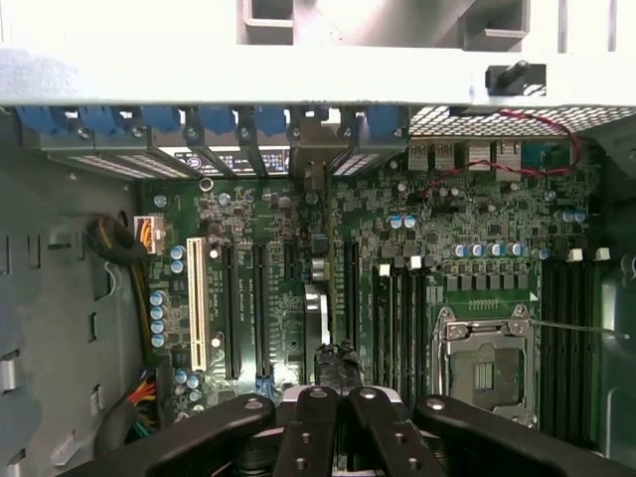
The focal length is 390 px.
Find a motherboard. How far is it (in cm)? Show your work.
Position in the image: (407, 260)
Edge pixels: (150, 287), (540, 283)
Span in pixels = √((540 - 150)² + (287 - 283)²) = 390 px
Actual span ≈ 27.3 cm
Distance from the camera = focal length · actual span / span in pixels = 390 · 27.3 / 390 = 27.3 cm
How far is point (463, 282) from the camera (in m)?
0.269
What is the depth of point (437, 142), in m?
0.247
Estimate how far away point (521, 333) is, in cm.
27.8
